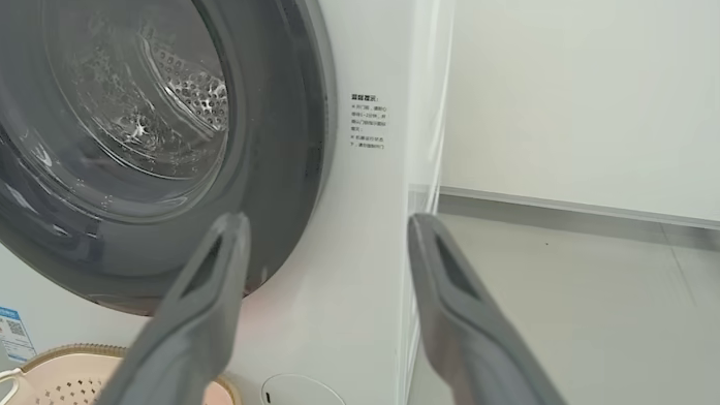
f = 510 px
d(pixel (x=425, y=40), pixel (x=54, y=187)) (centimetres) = 36.5
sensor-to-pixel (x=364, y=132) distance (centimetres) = 41.0
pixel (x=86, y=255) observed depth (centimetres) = 45.9
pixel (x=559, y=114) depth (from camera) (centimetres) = 96.2
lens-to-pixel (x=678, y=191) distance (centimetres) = 97.4
